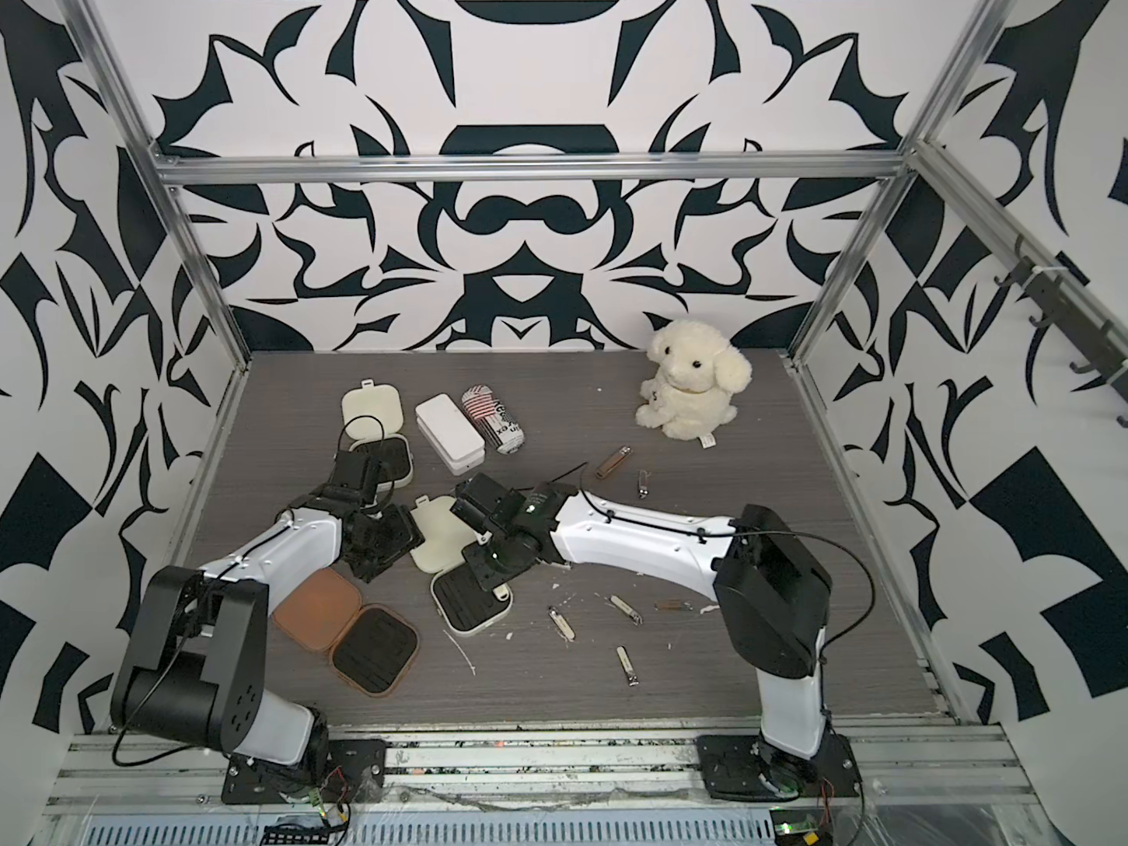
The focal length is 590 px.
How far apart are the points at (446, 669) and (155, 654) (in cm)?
46.9
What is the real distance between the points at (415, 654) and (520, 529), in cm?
32.8
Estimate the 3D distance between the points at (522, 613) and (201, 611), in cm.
50.4
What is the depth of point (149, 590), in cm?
46.4
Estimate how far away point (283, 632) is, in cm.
83.4
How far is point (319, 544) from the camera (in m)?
0.615
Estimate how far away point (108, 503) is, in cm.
86.6
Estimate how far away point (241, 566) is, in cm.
51.1
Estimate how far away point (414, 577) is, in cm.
91.8
